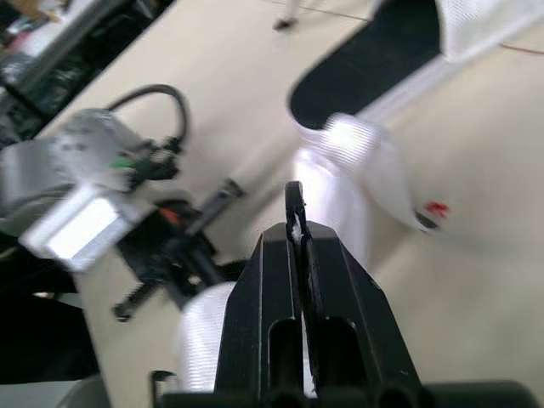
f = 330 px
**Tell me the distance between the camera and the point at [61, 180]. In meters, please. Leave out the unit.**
0.22

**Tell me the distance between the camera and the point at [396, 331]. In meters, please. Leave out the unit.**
0.06

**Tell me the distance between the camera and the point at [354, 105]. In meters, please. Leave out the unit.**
0.26

